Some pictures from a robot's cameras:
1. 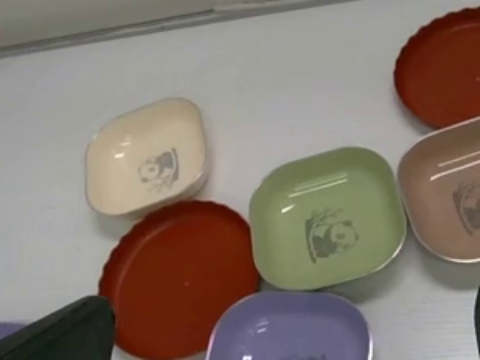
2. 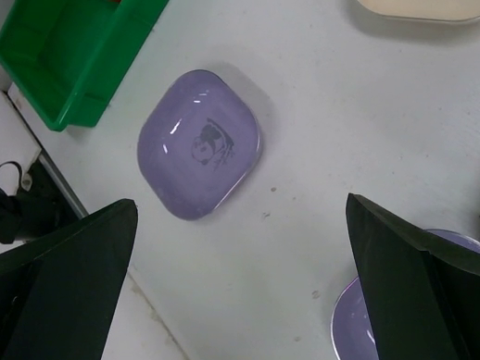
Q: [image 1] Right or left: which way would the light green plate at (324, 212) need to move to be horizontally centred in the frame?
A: left
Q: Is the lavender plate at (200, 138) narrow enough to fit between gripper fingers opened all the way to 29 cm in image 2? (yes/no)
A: yes
